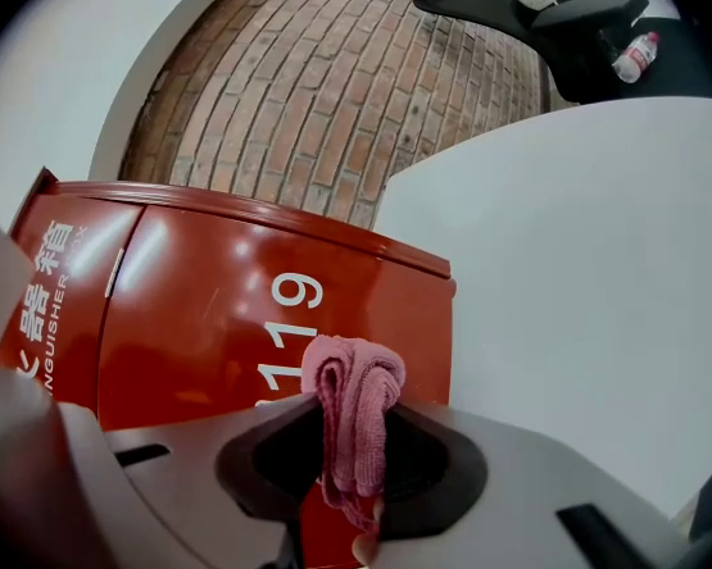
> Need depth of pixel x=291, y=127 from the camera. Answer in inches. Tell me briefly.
Looks like 15.4 inches.
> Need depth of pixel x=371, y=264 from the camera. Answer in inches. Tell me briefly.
Looks like 6.4 inches.
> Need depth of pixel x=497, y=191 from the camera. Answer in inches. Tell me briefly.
Looks like 7.1 inches.
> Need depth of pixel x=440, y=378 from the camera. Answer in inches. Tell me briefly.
Looks like 6.3 inches.
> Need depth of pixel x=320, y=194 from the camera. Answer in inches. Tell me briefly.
Looks like 17.8 inches.
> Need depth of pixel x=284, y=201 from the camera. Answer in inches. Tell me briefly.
Looks like 17.1 inches.
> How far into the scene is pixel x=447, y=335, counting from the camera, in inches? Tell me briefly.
I'd estimate 6.9 inches.
